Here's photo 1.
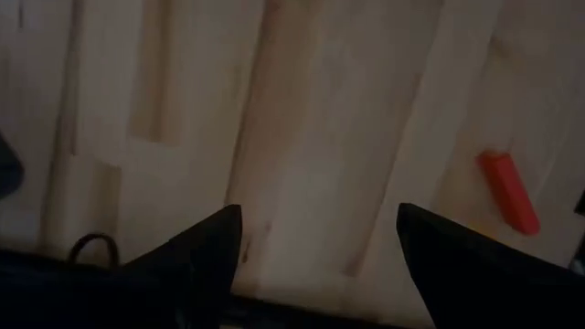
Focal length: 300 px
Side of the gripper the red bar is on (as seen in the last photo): right
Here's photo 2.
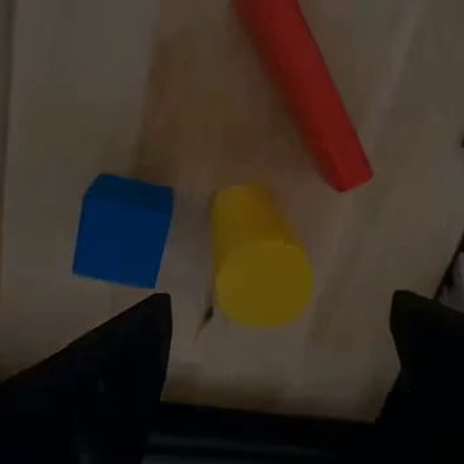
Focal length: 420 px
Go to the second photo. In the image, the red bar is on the right.
